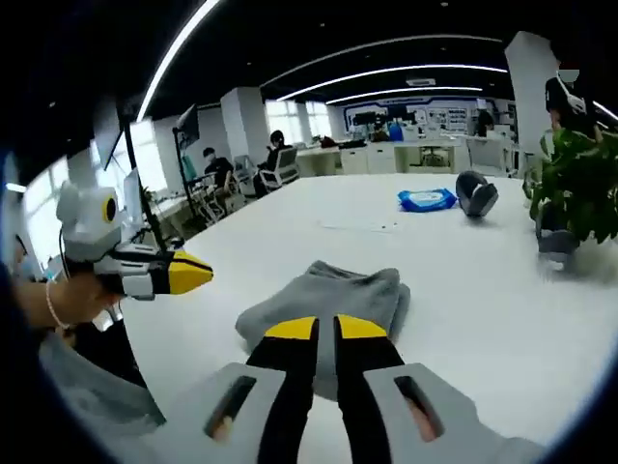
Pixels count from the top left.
The range from the camera to the surface at (x=436, y=250) is 0.4 m.
Seen from the camera, the surface at (x=201, y=279) lies at a depth of 0.2 m.
The surface at (x=368, y=124) is at a depth of 5.3 m.
In this image, the depth of the surface at (x=317, y=108) is roughly 6.0 m.
Of the surface at (x=316, y=256) and the surface at (x=255, y=164), the more distant from the viewpoint is the surface at (x=255, y=164).
In this image, the depth of the surface at (x=427, y=97) is roughly 4.6 m.
